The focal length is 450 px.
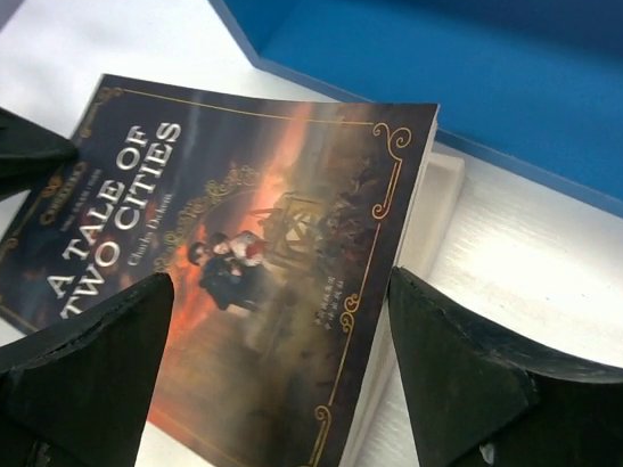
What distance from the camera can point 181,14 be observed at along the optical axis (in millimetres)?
294

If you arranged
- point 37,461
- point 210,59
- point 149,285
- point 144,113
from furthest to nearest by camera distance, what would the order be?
point 210,59 > point 144,113 > point 149,285 > point 37,461

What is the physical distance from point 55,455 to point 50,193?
189 mm

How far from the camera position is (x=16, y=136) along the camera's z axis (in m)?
0.212

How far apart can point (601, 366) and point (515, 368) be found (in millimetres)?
16

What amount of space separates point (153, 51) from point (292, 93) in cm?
11.9

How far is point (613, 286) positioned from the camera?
6.24 inches

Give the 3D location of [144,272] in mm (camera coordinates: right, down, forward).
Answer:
(-72, 17, 191)

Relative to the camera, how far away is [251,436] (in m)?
0.162

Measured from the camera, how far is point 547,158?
0.564 ft

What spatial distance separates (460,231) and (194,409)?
0.125 m

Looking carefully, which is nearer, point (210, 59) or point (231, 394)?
point (231, 394)

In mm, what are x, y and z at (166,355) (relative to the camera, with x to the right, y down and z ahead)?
(-59, 50, 182)

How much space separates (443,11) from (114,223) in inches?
7.18

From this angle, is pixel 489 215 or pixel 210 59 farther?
pixel 210 59

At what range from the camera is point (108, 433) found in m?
0.100

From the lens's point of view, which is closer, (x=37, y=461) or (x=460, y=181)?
(x=37, y=461)

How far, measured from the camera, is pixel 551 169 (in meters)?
0.170

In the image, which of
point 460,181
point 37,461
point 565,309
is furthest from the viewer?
point 460,181

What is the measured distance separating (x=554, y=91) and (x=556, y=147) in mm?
25

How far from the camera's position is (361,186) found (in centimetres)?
16.8

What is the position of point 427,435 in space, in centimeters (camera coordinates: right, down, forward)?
(2.8, 4.8, 10.9)

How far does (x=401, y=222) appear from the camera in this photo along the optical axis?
157 millimetres
